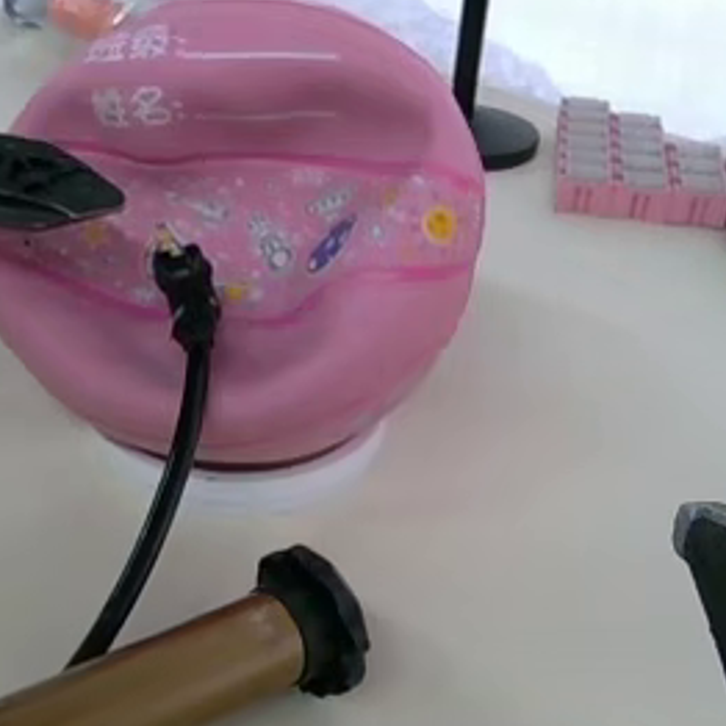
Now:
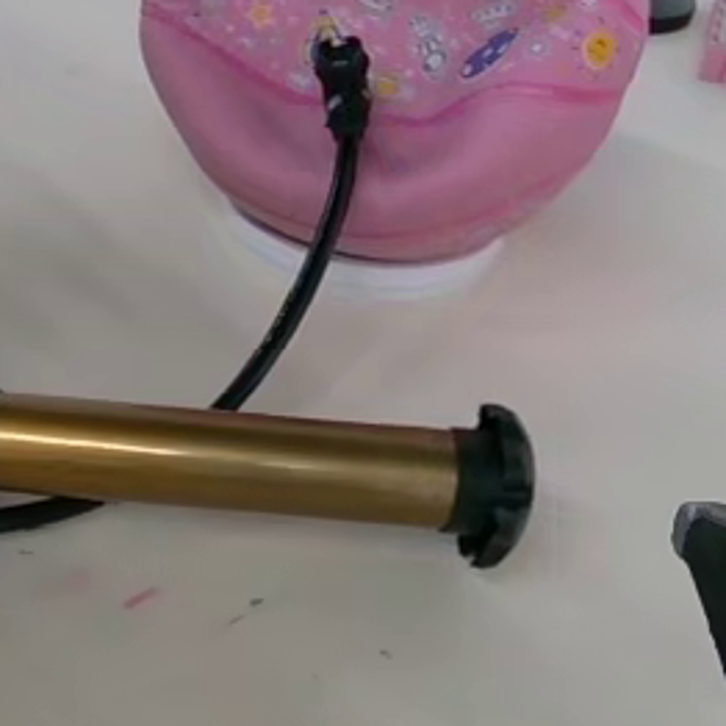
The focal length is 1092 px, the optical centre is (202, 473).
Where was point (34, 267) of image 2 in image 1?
out of view
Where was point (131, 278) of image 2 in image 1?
out of view
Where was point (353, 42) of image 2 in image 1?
[192, 250]
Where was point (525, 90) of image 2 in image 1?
[374, 285]
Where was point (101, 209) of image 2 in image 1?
out of view
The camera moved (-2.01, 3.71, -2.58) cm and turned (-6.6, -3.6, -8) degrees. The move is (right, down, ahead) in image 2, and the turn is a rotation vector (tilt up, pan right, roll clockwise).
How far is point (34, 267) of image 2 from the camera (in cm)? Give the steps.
Same point in image 1: out of view, so can't triangulate
Estimated depth: about 39.2 cm
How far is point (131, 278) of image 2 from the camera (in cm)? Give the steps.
Same point in image 1: out of view, so can't triangulate
Estimated depth: about 39.2 cm
